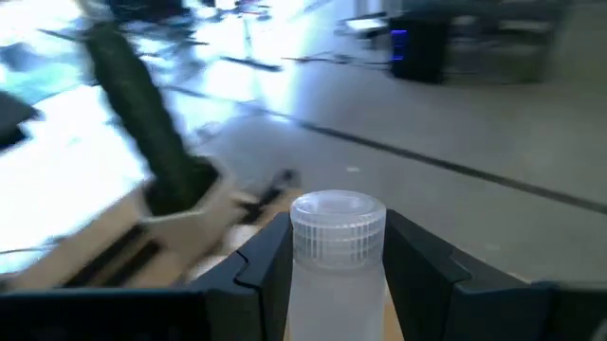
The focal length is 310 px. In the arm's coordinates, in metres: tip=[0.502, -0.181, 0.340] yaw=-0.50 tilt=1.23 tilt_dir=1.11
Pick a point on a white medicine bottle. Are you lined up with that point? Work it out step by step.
White medicine bottle: at (337, 270)
Where the gripper would land, going straight down: (338, 223)
Offset right in the image ≈ -0.002 m
Offset up in the image ≈ -0.019 m
Image right, in the arm's axes = (cos(yaw), sin(yaw)) = (cos(-0.50), sin(-0.50)) = (0.878, -0.479)
Image up, in the arm's axes = (-sin(yaw), cos(yaw)) = (0.479, 0.878)
Move = offset right · image right + offset up · image up = -0.002 · (0.878, -0.479) + (-0.019) · (0.479, 0.878) = (-0.011, -0.016) m
New position = tip + move = (0.502, -0.181) + (-0.011, -0.016) = (0.491, -0.197) m
Distance to move = √((-0.011)² + (-0.016)²) = 0.019 m
Lined up (within 0.02 m)? 0.019 < 0.02, so yes
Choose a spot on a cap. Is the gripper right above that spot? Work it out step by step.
Cap: at (337, 232)
Where the gripper would land, going straight down: (338, 223)
Offset right in the image ≈ -0.001 m
Offset up in the image ≈ -0.014 m
Image right, in the arm's axes = (cos(yaw), sin(yaw)) = (cos(-0.50), sin(-0.50)) = (0.878, -0.479)
Image up, in the arm's axes = (-sin(yaw), cos(yaw)) = (0.479, 0.878)
Move = offset right · image right + offset up · image up = -0.001 · (0.878, -0.479) + (-0.014) · (0.479, 0.878) = (-0.008, -0.012) m
New position = tip + move = (0.502, -0.181) + (-0.008, -0.012) = (0.494, -0.193) m
Distance to move = √((-0.008)² + (-0.012)²) = 0.014 m
Lined up (within 0.02 m)? 0.014 < 0.02, so yes
